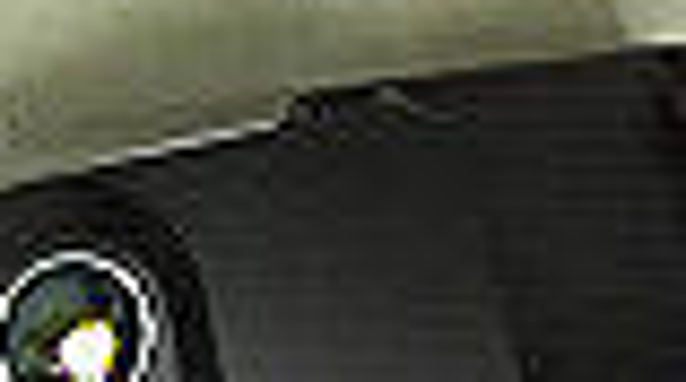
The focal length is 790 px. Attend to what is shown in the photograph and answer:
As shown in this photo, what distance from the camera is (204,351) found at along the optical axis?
10.54 inches

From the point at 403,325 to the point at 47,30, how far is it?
0.34 m

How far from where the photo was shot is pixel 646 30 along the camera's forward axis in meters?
0.79

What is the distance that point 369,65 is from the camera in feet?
2.08

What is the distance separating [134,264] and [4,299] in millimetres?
42

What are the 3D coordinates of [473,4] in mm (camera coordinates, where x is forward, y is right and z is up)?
(687, 109, 161)

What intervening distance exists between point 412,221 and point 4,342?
156 millimetres

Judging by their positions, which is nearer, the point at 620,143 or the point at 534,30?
the point at 620,143

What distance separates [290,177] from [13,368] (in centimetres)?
11.6

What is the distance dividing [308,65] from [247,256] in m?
0.35

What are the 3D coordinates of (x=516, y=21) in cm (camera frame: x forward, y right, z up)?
(70.9, 15.0, 14.9)

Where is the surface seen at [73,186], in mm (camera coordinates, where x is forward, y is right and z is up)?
(250, -88, 1)

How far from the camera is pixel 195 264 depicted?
0.27 metres

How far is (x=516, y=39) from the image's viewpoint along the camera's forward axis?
2.323 feet

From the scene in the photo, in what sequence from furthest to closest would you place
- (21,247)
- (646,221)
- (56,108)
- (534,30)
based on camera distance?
1. (534,30)
2. (56,108)
3. (646,221)
4. (21,247)

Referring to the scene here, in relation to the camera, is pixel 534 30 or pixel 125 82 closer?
pixel 125 82

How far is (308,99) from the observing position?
1.081 ft

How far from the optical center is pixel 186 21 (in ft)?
1.83

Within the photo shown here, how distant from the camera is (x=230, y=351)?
0.27m

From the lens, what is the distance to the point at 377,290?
302mm

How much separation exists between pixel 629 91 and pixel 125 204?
0.966 feet

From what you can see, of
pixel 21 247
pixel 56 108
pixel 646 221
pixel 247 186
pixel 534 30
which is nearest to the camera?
pixel 21 247

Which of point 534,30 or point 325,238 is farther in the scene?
point 534,30
